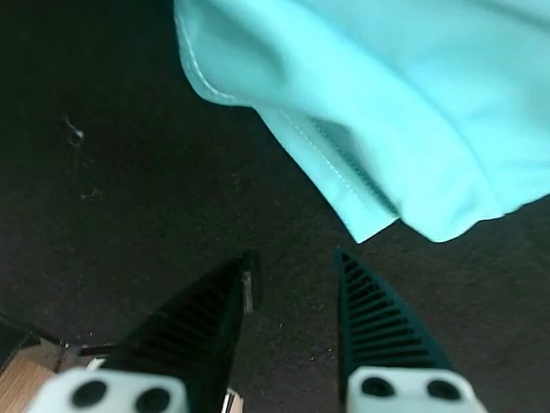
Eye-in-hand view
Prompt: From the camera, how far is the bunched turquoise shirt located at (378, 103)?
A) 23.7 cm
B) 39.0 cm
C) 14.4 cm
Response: C

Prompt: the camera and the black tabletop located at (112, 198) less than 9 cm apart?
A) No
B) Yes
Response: A

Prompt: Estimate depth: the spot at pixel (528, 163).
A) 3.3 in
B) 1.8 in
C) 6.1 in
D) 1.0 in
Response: C

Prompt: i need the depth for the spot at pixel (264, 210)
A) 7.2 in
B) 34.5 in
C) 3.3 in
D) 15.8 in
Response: A

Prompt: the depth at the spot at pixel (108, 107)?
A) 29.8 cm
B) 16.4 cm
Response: B

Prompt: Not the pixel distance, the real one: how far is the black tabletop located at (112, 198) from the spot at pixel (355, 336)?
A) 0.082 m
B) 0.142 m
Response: B

